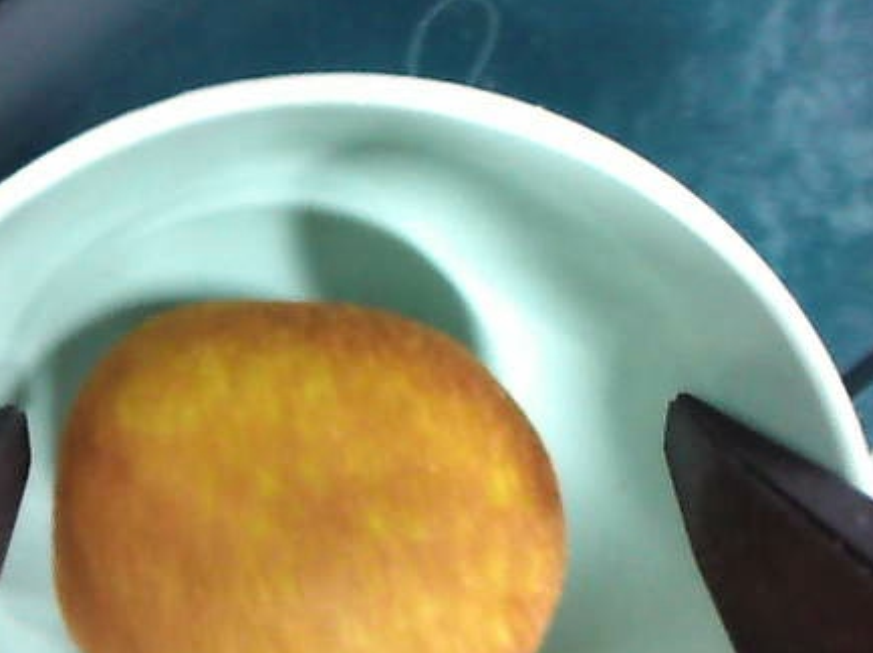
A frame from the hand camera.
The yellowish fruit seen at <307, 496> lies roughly 1.7 centimeters from the fingertips.
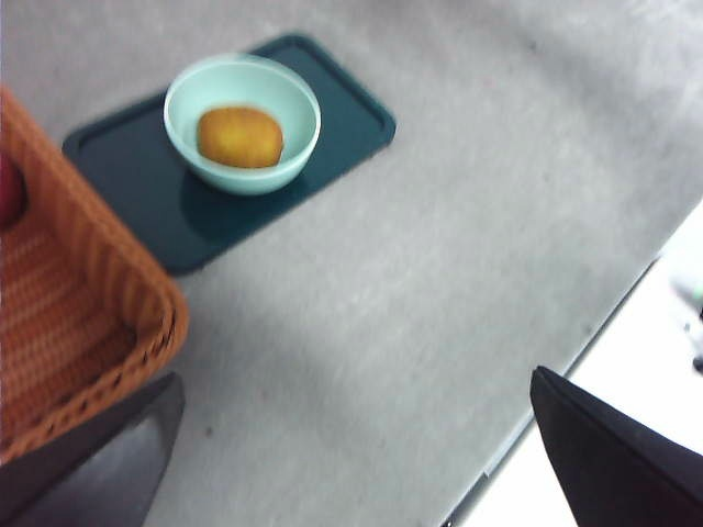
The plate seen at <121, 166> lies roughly 37.4 centimeters from the fingertips.
